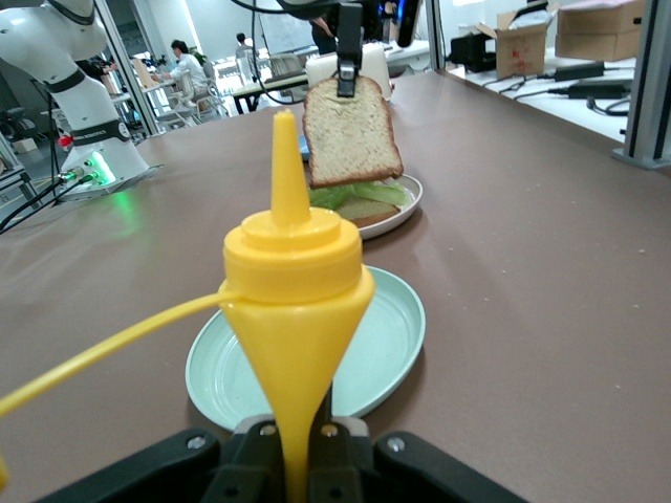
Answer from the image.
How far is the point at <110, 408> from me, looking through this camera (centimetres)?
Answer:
33.9 centimetres
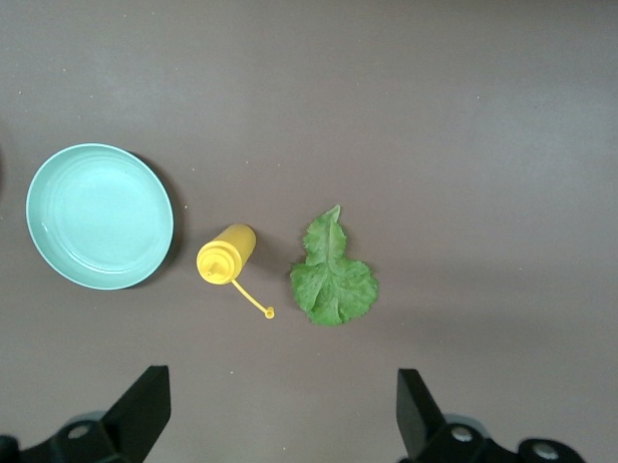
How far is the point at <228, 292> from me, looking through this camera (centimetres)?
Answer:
56.2 centimetres
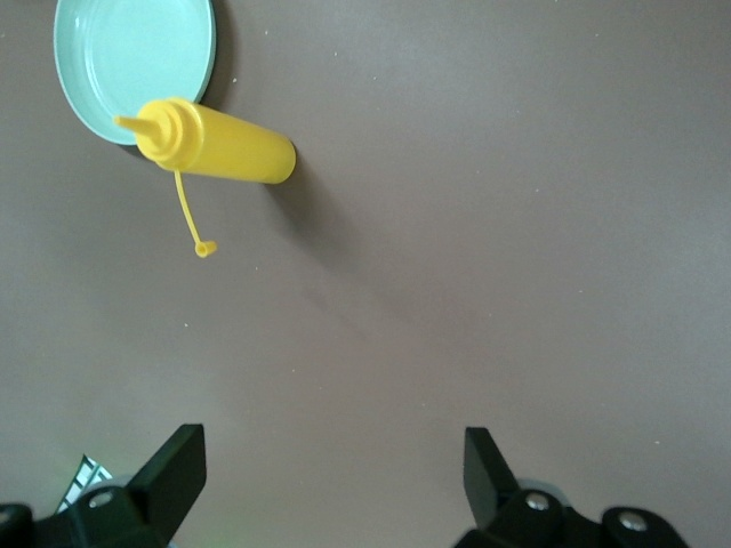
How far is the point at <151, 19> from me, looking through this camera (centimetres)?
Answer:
43.8 centimetres
